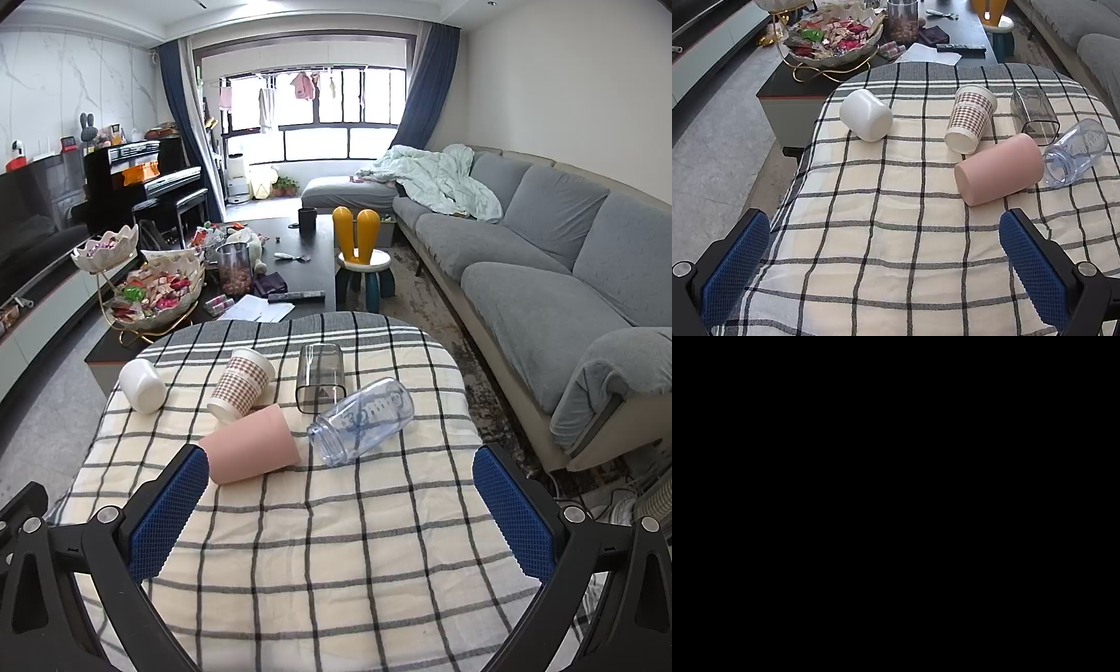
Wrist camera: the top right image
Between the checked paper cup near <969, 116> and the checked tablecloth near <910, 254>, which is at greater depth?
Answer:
checked paper cup
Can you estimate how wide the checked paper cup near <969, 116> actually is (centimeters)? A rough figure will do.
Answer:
6
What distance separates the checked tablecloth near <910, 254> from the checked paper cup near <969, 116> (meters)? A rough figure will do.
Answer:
0.21
